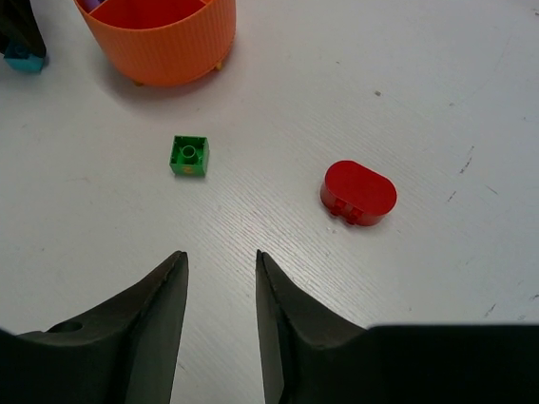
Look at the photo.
<question>Left or right of the gripper: the green lego?</question>
<answer>It's left for the green lego.</answer>
<question>How far forward until the jaws are level with the green lego?</question>
<answer>18.6 centimetres.</answer>
